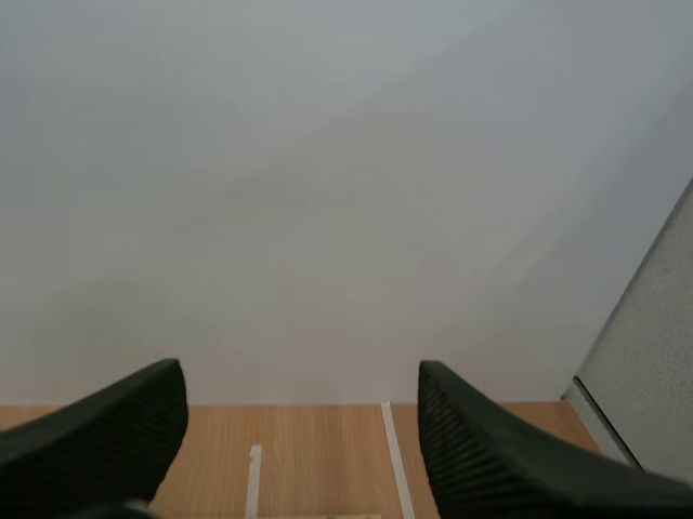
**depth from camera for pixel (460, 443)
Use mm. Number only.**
82

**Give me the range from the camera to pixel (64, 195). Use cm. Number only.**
35.3

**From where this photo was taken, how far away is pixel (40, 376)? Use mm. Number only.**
471

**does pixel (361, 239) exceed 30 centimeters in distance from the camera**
yes

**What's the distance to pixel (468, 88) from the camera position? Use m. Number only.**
0.339

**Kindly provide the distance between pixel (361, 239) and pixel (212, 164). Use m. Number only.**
0.151

